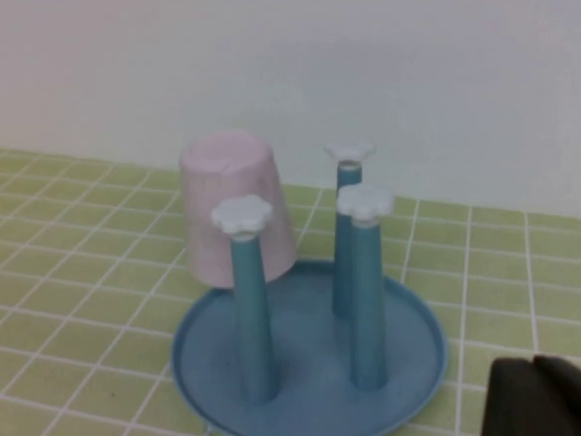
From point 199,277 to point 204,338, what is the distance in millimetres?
71

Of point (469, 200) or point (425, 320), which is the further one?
point (469, 200)

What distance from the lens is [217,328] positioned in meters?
0.46

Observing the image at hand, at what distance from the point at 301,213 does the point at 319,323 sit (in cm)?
16.7

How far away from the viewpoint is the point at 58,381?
0.42 meters

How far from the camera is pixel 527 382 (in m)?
0.10

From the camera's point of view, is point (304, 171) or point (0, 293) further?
point (304, 171)

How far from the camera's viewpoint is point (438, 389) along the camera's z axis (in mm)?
401

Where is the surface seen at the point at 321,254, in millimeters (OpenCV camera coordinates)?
(28, 33, 541)

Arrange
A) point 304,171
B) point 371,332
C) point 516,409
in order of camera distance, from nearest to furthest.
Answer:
point 516,409, point 371,332, point 304,171

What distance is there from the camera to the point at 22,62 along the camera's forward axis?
0.68 meters

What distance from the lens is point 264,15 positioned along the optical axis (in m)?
0.56

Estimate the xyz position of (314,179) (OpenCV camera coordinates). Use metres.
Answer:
(0.026, -0.041, 0.642)

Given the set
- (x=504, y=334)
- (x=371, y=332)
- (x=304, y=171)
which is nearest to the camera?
(x=371, y=332)

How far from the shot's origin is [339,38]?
551 mm

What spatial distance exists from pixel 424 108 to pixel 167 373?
0.33m

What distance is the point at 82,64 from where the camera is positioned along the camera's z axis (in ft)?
2.14

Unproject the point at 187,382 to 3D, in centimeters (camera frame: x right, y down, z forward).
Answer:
(-7.0, 11.4, 41.0)

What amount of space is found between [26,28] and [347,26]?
1.145 feet

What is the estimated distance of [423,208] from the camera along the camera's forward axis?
1.964 ft

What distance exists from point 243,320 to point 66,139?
455 mm

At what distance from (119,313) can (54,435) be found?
0.12 metres
